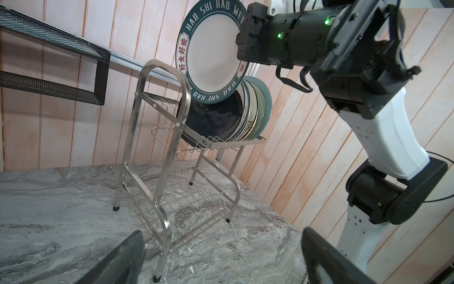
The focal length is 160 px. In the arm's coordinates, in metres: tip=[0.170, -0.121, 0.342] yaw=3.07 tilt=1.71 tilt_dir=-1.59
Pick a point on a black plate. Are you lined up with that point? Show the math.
Black plate: at (213, 120)
Spot straight below the gripper: below the picture
Error right in the picture ≈ -0.021 m
Error up in the picture ≈ 0.361 m
Picture right, in the arm's axes = (cos(yaw), sin(yaw)) = (cos(3.07), sin(3.07)) = (-0.997, 0.072)
Picture up, in the arm's axes = (-sin(yaw), cos(yaw)) = (-0.072, -0.997)
Move = error right × picture right + error up × picture up = -0.021 × (-0.997, 0.072) + 0.361 × (-0.072, -0.997) = (-0.005, -0.361) m
Goal = tip + move = (0.170, -0.121) + (-0.005, -0.361) = (0.165, -0.482) m
Distance to move = √((-0.005)² + (-0.361)²) = 0.361 m
Lined up (within 0.02 m)? 0.361 ≥ 0.02, so no
